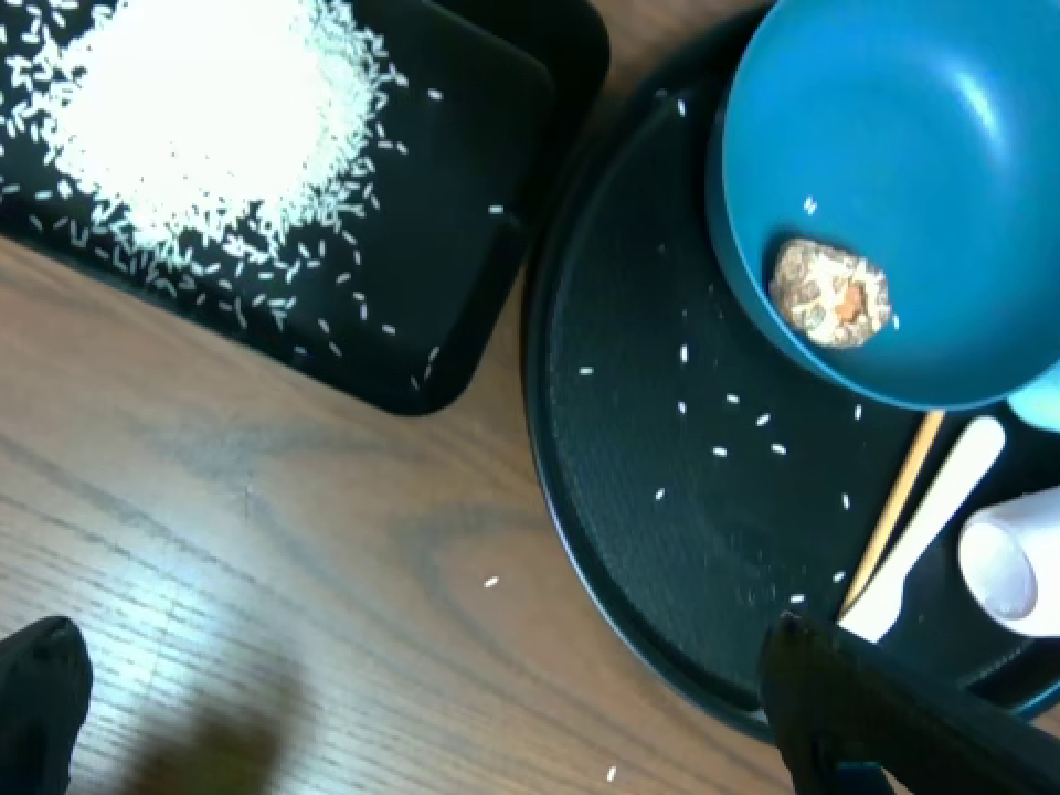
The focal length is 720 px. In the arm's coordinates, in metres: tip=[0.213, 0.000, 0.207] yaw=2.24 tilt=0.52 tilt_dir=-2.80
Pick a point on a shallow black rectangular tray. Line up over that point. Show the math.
Shallow black rectangular tray: pixel (513, 56)
Going straight down, the gripper lands at: (333, 490)
Gap right in the image ≈ 0.077 m
Gap up in the image ≈ 0.196 m
Image right, in the arm's axes = (cos(yaw), sin(yaw)) = (cos(2.24), sin(2.24)) = (-0.620, 0.784)
Image up, in the arm's axes = (-sin(yaw), cos(yaw)) = (-0.784, -0.620)
Move = gap right × image right + gap up × image up = 0.077 × (-0.620, 0.784) + 0.196 × (-0.784, -0.620) = (-0.201, -0.061) m
New position = tip + move = (0.213, 0.000) + (-0.201, -0.061) = (0.012, -0.061) m
Length of the move = √((-0.201)² + (-0.061)²) = 0.210 m
Lined up before the move (within 0.02 m)? 0.210 ≥ 0.02, so no
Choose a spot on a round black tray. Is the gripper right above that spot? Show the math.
Round black tray: pixel (709, 533)
Going straight down, the gripper lands at: (333, 490)
Gap right in the image ≈ 0.174 m
Gap up in the image ≈ -0.020 m
Image right, in the arm's axes = (cos(yaw), sin(yaw)) = (cos(2.24), sin(2.24)) = (-0.620, 0.784)
Image up, in the arm's axes = (-sin(yaw), cos(yaw)) = (-0.784, -0.620)
Move = gap right × image right + gap up × image up = 0.174 × (-0.620, 0.784) + (-0.020) × (-0.784, -0.620) = (-0.092, 0.149) m
New position = tip + move = (0.213, 0.000) + (-0.092, 0.149) = (0.121, 0.149) m
Length of the move = √((-0.092)² + 0.149²) = 0.175 m
Lined up (within 0.02 m)? 0.175 ≥ 0.02, so no
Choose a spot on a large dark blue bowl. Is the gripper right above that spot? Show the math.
Large dark blue bowl: pixel (919, 144)
Going straight down, the gripper lands at: (333, 490)
Gap right in the image ≈ 0.281 m
Gap up in the image ≈ 0.169 m
Image right, in the arm's axes = (cos(yaw), sin(yaw)) = (cos(2.24), sin(2.24)) = (-0.620, 0.784)
Image up, in the arm's axes = (-sin(yaw), cos(yaw)) = (-0.784, -0.620)
Move = gap right × image right + gap up × image up = 0.281 × (-0.620, 0.784) + 0.169 × (-0.784, -0.620) = (-0.307, 0.116) m
New position = tip + move = (0.213, 0.000) + (-0.307, 0.116) = (-0.094, 0.116) m
Length of the move = √((-0.307)² + 0.116²) = 0.328 m
Lined up (within 0.02 m)? 0.328 ≥ 0.02, so no
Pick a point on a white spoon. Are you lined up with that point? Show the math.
White spoon: pixel (871, 617)
Going straight down, the gripper lands at: (333, 490)
Gap right in the image ≈ 0.256 m
Gap up in the image ≈ -0.061 m
Image right, in the arm's axes = (cos(yaw), sin(yaw)) = (cos(2.24), sin(2.24)) = (-0.620, 0.784)
Image up, in the arm's axes = (-sin(yaw), cos(yaw)) = (-0.784, -0.620)
Move = gap right × image right + gap up × image up = 0.256 × (-0.620, 0.784) + (-0.061) × (-0.784, -0.620) = (-0.111, 0.239) m
New position = tip + move = (0.213, 0.000) + (-0.111, 0.239) = (0.102, 0.239) m
Length of the move = √((-0.111)² + 0.239²) = 0.264 m
Lined up (within 0.02 m)? 0.264 ≥ 0.02, so no
